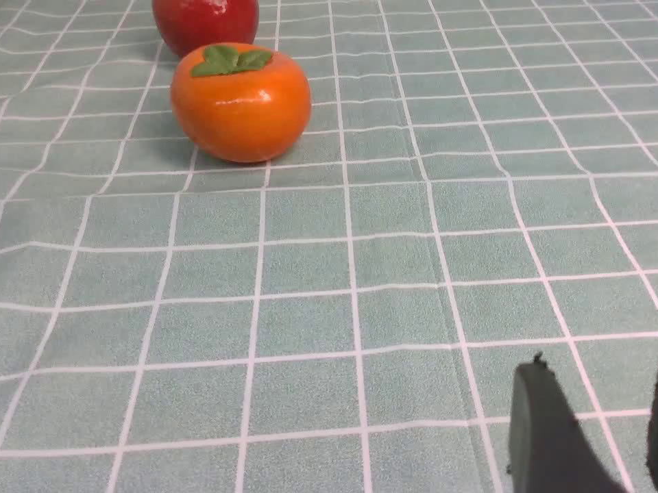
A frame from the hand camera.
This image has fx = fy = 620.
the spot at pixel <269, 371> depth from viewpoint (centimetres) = 28
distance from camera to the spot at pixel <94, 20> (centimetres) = 61
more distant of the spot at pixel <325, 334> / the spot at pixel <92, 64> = spot at pixel <92, 64>
